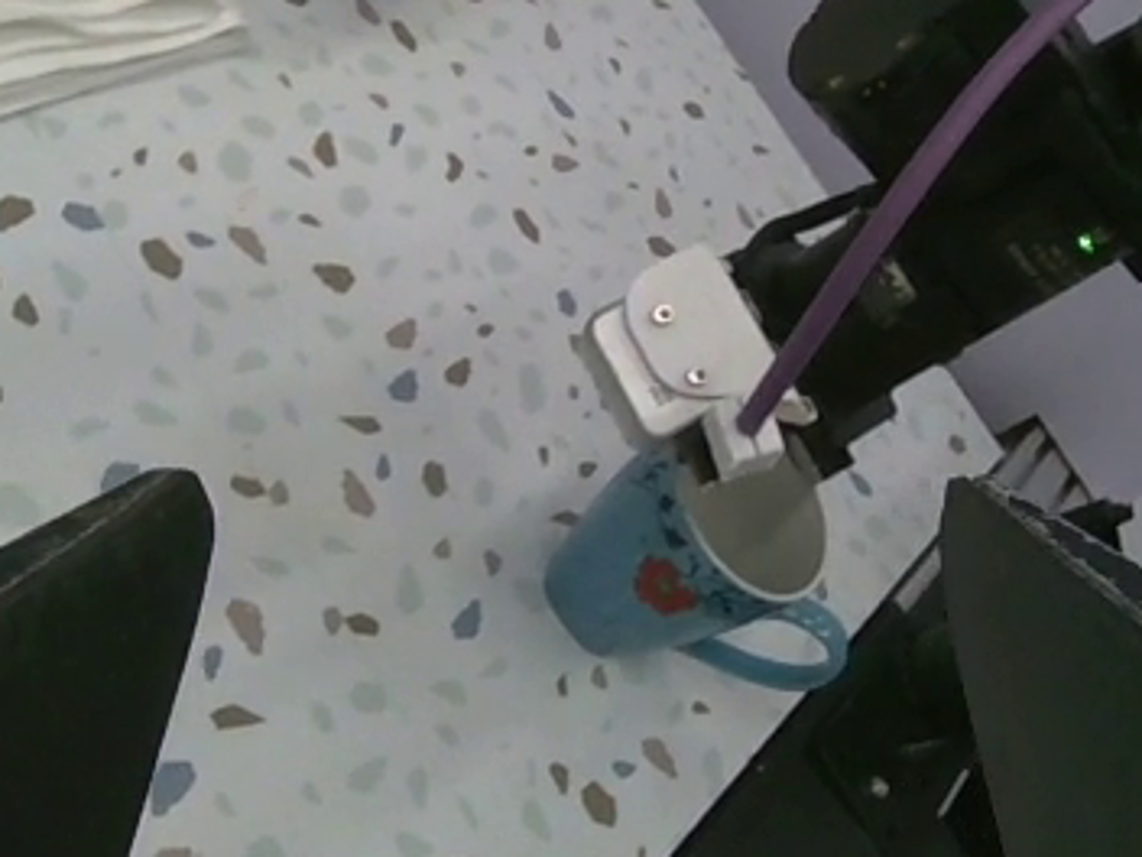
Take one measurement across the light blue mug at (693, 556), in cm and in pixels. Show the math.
Actual size ~ 10.0 cm
Endpoints: (574, 533), (816, 580)
Size in pixels = sqrt((816 - 574)**2 + (580 - 533)**2) = 247 px
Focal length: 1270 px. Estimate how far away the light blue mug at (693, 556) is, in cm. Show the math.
Depth = focal length * actual size / size in pixels = 1270 * 10.0 / 247 = 51.4 cm
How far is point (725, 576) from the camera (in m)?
0.459
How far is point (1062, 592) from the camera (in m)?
0.107
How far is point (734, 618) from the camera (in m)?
0.484
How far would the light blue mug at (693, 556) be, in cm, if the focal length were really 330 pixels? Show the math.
Depth = focal length * actual size / size in pixels = 330 * 10.0 / 247 = 13.4 cm
